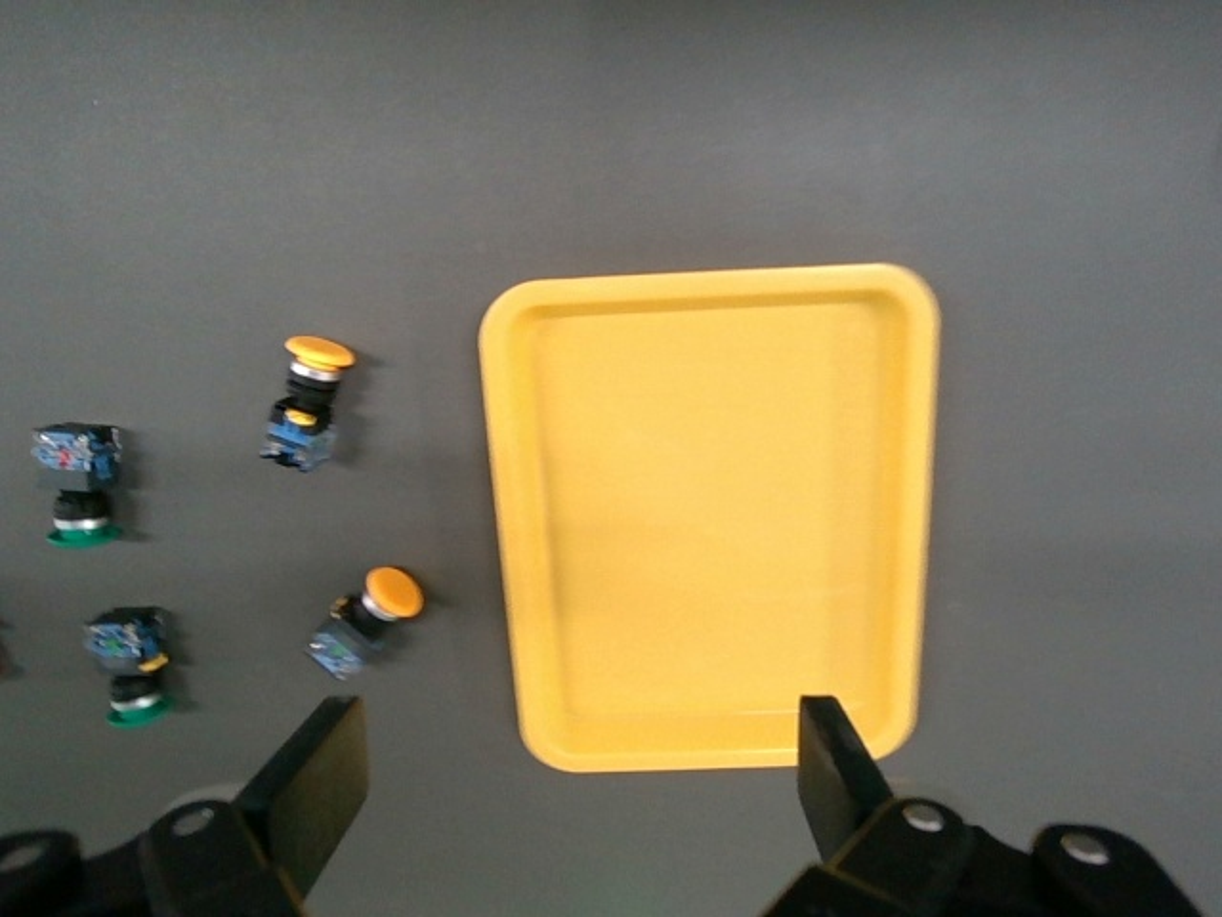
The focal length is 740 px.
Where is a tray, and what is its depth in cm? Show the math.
Position in the image: (711, 440)
Edge pixels: (498, 529), (927, 510)
Apparent size = √((927 - 498)² + (529 - 510)²) = 429 px
Actual size ≈ 26.7 cm
Depth = focal length · actual size / apparent size = 740 · 26.7 / 429 = 46.1 cm
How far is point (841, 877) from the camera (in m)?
0.09
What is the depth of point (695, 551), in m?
0.49
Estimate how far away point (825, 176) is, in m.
0.43
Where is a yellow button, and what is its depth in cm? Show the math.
Position in the image: (392, 591)
Edge pixels: (372, 569), (416, 613)
Apparent size = √((416 - 372)² + (613 - 569)²) = 62 px
Actual size ≈ 4.2 cm
Depth = focal length · actual size / apparent size = 740 · 4.2 / 62 = 50.1 cm
